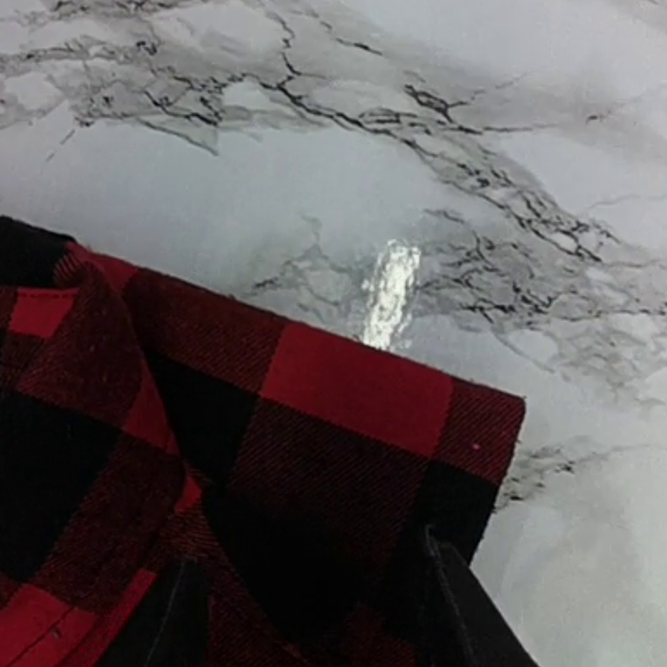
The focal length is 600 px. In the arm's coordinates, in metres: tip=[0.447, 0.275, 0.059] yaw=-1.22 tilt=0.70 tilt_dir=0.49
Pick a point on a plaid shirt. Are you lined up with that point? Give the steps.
Plaid shirt: at (7, 418)
Spot straight below the gripper: (306, 555)
Error right in the picture ≈ -0.055 m
Error up in the picture ≈ 0.028 m
Picture right, in the arm's axes = (cos(yaw), sin(yaw)) = (cos(-1.22), sin(-1.22)) = (0.344, -0.939)
Picture up, in the arm's axes = (-sin(yaw), cos(yaw)) = (0.939, 0.344)
Move = error right × picture right + error up × picture up = -0.055 × (0.344, -0.939) + 0.028 × (0.939, 0.344) = (0.007, 0.061) m
New position = tip + move = (0.447, 0.275) + (0.007, 0.061) = (0.454, 0.336) m
Length of the move = √(0.007² + 0.061²) = 0.061 m
Lined up (within 0.02 m)? 0.061 ≥ 0.02, so no
